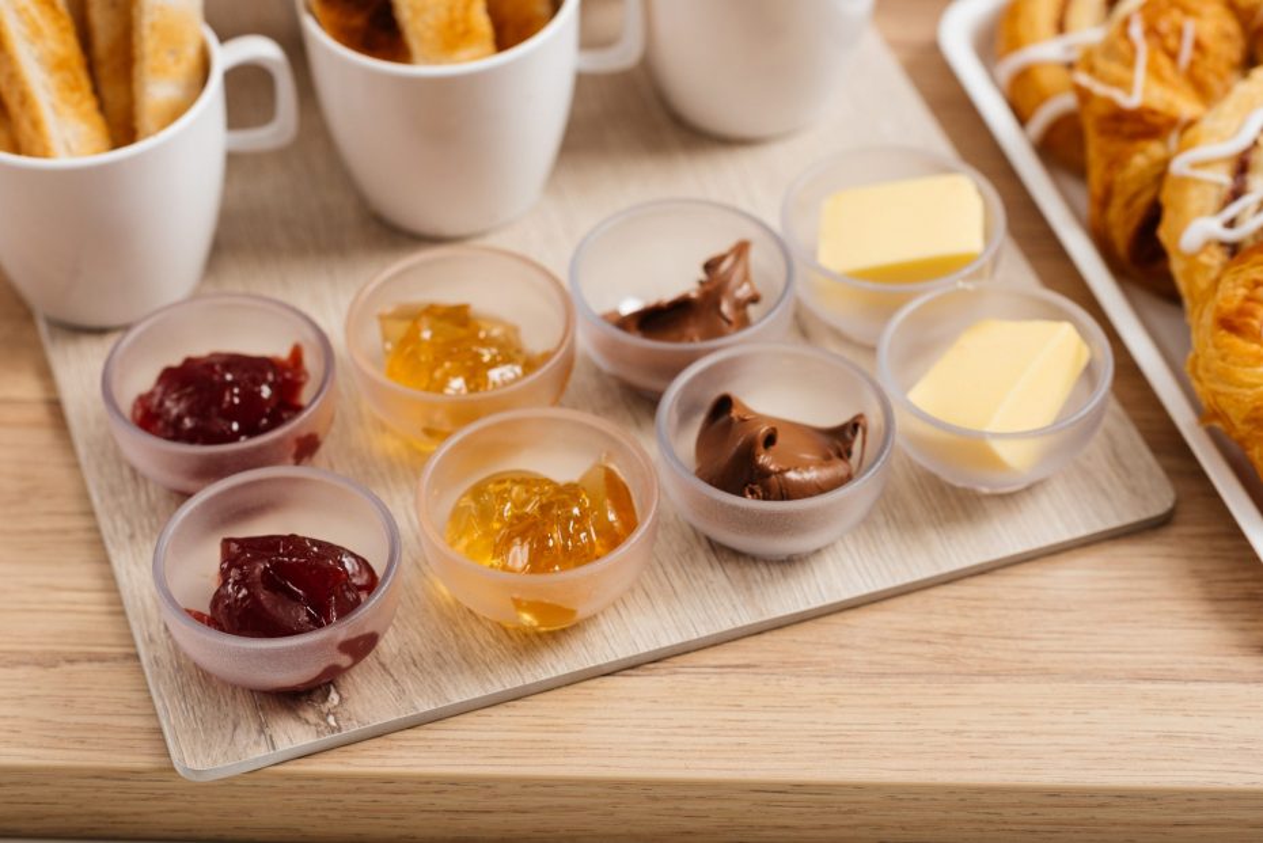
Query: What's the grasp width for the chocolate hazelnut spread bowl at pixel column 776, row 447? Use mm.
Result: 62
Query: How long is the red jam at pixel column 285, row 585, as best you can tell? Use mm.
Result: 49
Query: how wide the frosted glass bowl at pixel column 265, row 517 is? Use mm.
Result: 65
